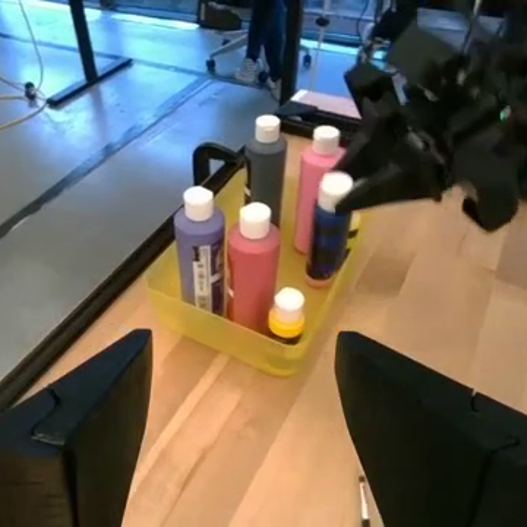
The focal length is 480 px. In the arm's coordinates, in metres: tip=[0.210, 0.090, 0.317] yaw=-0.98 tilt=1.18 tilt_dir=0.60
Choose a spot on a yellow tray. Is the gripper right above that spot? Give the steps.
Yellow tray: at (210, 319)
Where the gripper would land: below the picture
Error right in the picture: about -0.006 m
Error up in the picture: about 0.245 m
Picture right, in the arm's axes = (cos(yaw), sin(yaw)) = (cos(-0.98), sin(-0.98)) = (0.557, -0.830)
Picture up, in the arm's axes = (-sin(yaw), cos(yaw)) = (0.830, 0.557)
Move = error right * picture right + error up * picture up = -0.006 * (0.557, -0.830) + 0.245 * (0.830, 0.557) = (0.200, 0.141) m
Goal = tip + move = (0.210, 0.090) + (0.200, 0.141) = (0.410, 0.231) m
Distance to move = sqrt(0.200^2 + 0.141^2) = 0.245 m
Lined up (within 0.02 m)? 0.245 >= 0.02, so no
